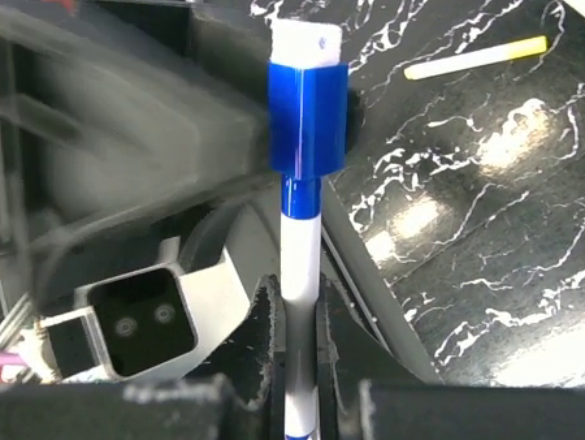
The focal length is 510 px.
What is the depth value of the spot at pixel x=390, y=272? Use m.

0.482 m

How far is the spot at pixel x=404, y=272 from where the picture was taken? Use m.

0.473 m

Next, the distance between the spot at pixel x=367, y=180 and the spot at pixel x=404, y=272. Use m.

0.099 m

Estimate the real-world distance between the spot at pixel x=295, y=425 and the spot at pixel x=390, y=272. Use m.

0.371 m

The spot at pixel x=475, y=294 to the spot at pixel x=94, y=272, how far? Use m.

0.341 m

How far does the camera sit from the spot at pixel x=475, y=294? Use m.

0.429 m

